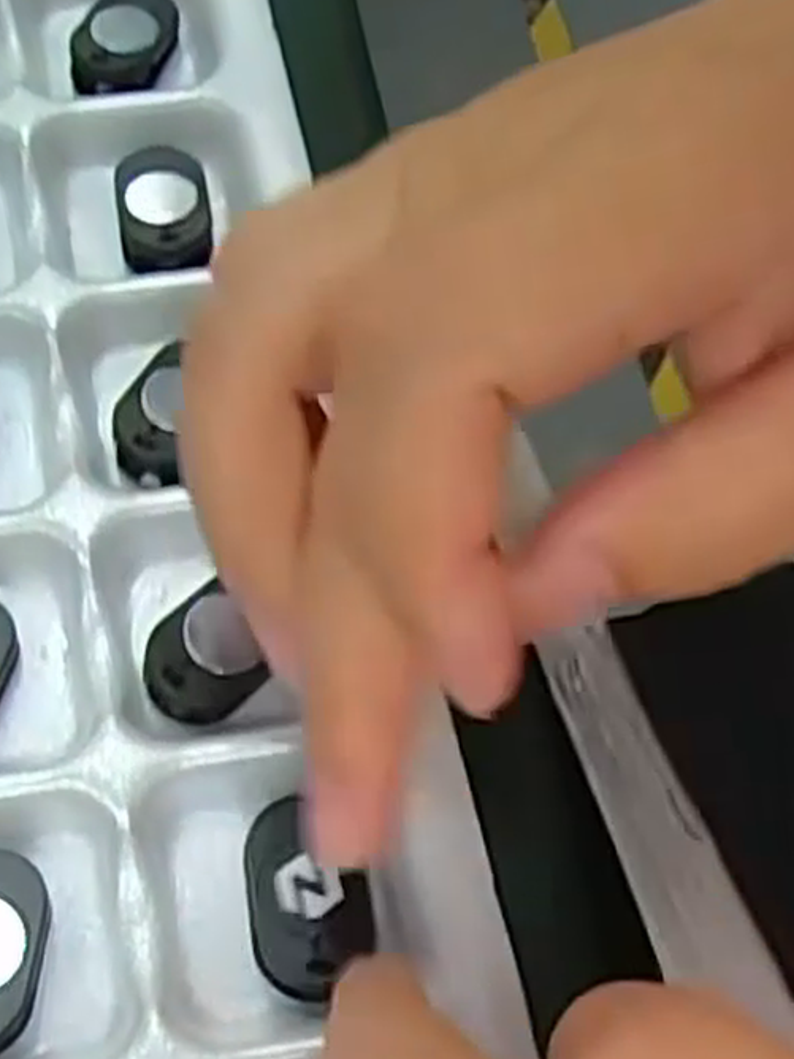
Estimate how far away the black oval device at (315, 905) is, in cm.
17.7
